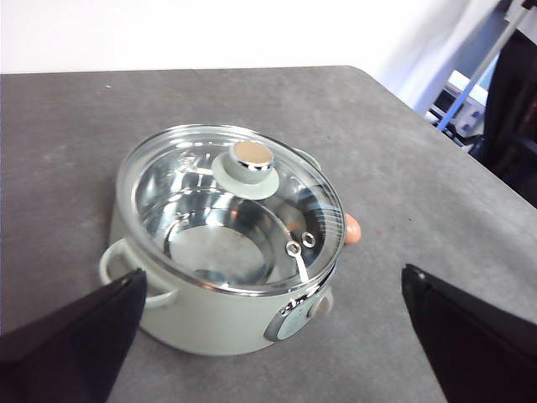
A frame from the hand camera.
Give the distance from the end effector fingertips to the lid. Report lengths in cm.
=> 37.7 cm
